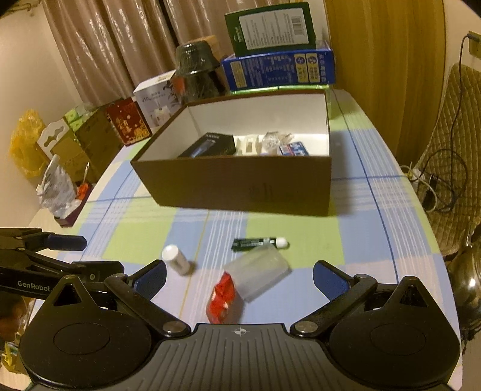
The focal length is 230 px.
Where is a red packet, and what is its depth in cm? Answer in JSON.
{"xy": [222, 298], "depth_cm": 25.3}
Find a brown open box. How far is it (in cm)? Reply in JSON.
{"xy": [240, 189], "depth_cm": 34.8}
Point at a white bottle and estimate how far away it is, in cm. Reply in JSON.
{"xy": [177, 260], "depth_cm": 30.6}
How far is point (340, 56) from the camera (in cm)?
56.6
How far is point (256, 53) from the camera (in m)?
0.460
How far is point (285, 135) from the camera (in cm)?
48.2
